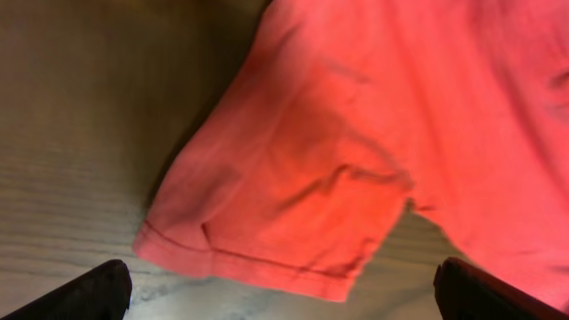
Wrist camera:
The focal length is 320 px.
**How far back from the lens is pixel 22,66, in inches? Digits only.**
7.6

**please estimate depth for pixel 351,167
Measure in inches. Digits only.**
9.6

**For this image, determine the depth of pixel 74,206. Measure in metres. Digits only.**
0.195

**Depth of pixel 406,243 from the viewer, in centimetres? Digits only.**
25.8

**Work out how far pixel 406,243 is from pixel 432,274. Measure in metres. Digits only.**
0.036

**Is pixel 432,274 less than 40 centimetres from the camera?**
Yes

